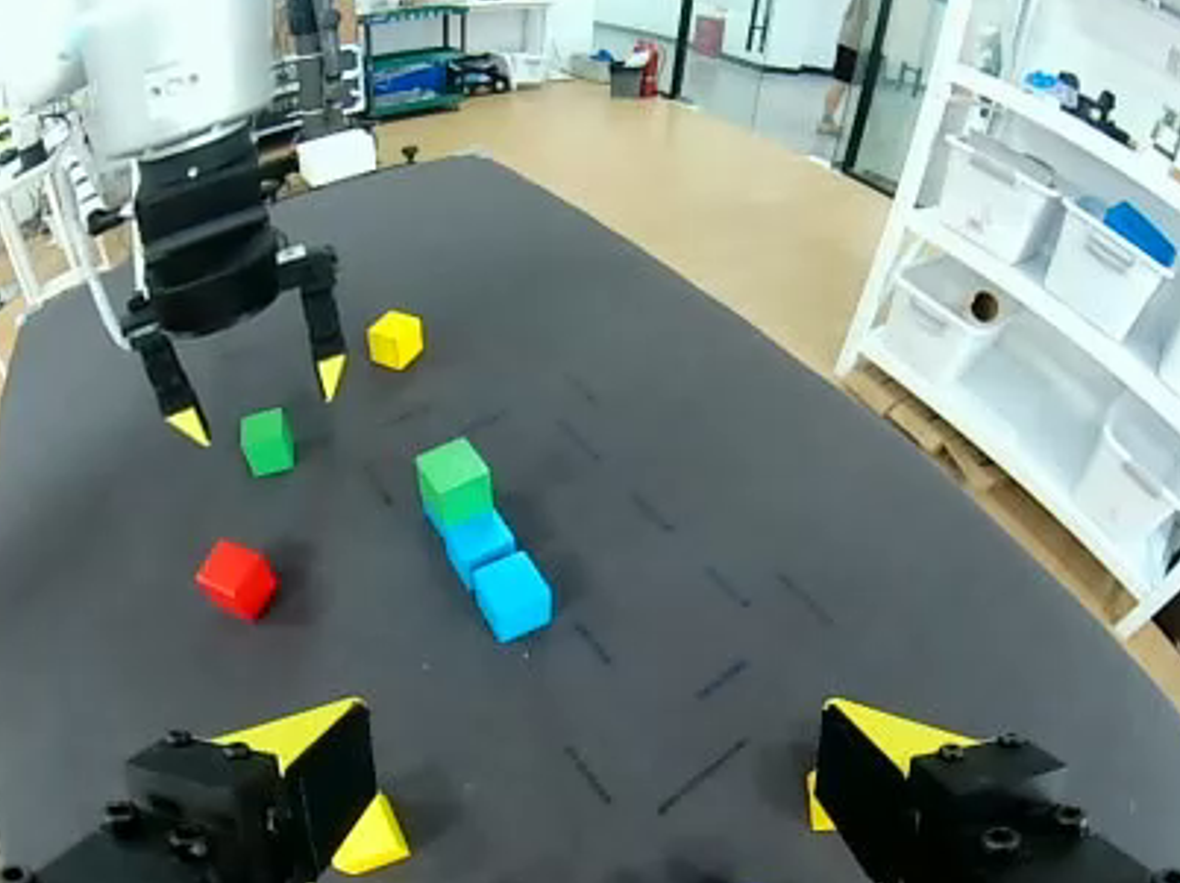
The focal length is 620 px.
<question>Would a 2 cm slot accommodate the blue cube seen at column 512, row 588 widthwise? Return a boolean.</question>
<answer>false</answer>
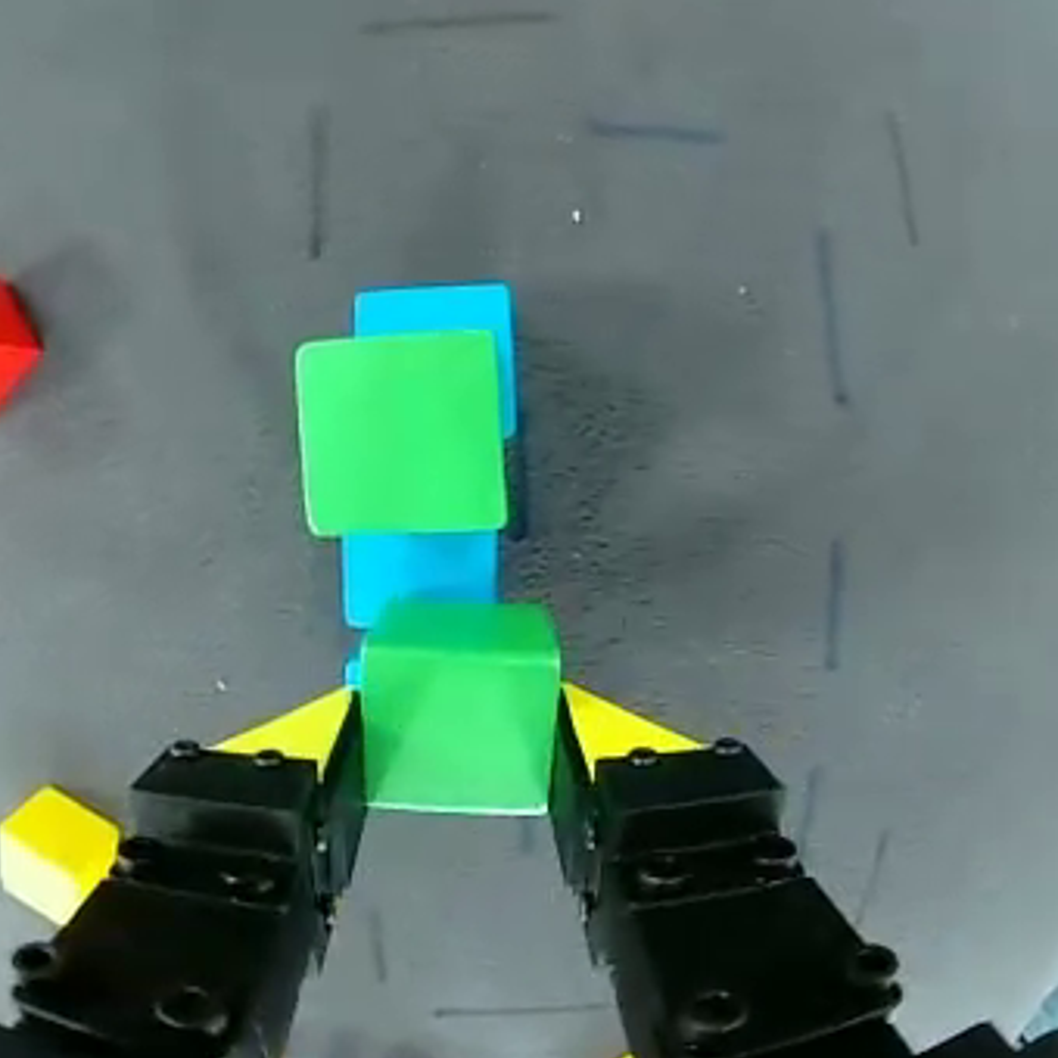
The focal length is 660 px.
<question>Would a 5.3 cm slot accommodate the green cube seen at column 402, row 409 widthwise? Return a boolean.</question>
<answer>true</answer>
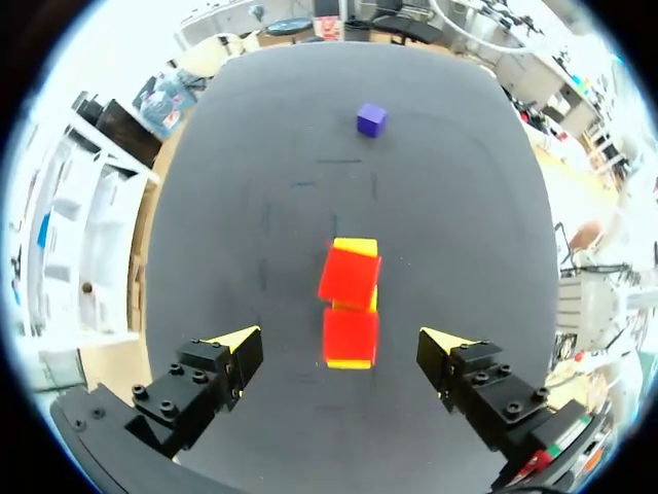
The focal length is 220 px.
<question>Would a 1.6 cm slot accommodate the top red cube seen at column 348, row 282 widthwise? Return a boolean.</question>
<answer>false</answer>
